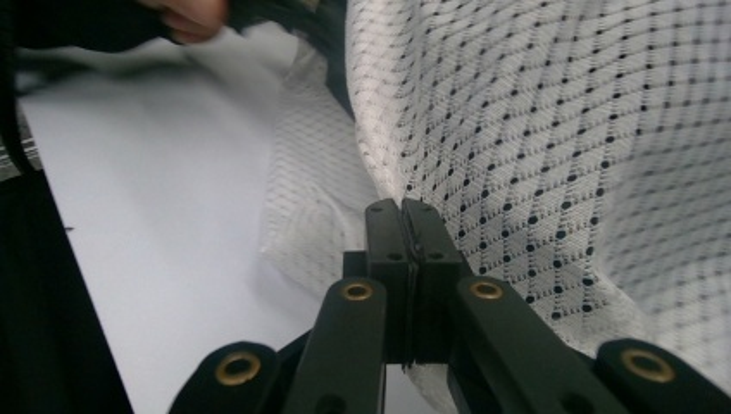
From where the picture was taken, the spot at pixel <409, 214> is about 0.104 meters away.
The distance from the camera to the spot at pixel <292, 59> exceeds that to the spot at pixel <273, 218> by 0.094 meters.
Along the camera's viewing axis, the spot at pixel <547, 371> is 0.051 meters out.
